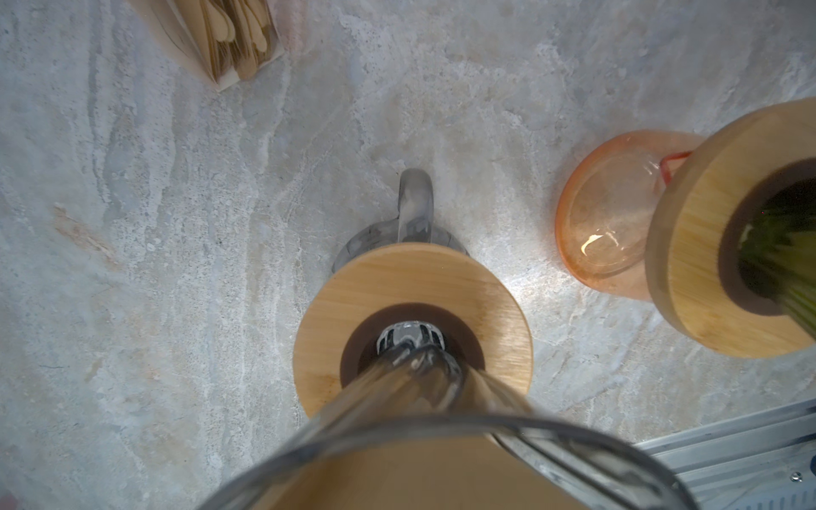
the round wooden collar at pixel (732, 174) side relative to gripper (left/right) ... right
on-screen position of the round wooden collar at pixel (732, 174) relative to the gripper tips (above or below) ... above
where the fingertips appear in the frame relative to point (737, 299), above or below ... below
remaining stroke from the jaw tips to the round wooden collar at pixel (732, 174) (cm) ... 5
